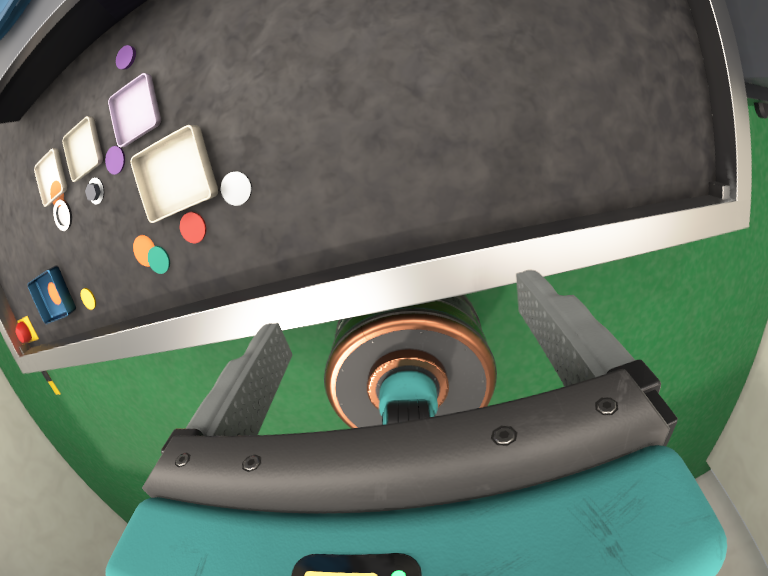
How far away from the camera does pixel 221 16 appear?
0.351m

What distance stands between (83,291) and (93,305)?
4.1 cm

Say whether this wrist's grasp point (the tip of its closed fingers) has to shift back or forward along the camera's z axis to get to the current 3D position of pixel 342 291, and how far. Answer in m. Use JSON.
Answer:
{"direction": "forward", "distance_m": 0.309}

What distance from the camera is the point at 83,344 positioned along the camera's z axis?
54.0cm

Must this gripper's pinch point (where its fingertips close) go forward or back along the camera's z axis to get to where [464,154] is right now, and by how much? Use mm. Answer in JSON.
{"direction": "forward", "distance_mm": 284}

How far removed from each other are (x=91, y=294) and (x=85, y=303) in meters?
0.044

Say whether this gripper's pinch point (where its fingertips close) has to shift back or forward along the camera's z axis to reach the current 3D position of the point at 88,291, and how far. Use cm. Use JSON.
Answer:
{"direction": "forward", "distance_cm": 39.4}

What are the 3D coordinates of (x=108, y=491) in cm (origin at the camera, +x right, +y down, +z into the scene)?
(-347.9, 257.0, 269.2)

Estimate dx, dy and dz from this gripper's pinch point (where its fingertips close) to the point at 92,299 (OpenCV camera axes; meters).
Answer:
(-0.654, 0.012, 0.402)

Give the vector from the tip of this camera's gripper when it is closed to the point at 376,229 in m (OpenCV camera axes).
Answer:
(-0.017, -0.098, 0.333)

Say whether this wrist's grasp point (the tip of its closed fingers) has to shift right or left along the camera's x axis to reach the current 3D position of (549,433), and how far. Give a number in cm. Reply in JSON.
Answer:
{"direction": "right", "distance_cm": 2.3}

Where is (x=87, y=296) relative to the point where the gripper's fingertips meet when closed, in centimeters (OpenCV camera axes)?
(-67.1, 0.6, 40.0)

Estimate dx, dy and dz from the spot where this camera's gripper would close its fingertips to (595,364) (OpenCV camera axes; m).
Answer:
(0.051, 0.007, -0.074)

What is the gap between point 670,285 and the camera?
1.352m

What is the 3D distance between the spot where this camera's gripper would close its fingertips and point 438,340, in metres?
0.875

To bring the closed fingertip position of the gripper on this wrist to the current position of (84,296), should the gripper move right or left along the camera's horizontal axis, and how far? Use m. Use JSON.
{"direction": "left", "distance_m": 0.684}

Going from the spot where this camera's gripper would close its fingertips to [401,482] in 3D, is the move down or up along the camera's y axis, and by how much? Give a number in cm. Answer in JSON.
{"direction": "down", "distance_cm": 1.9}

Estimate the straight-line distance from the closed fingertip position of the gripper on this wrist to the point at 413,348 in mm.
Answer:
884

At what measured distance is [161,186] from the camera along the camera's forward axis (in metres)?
0.459
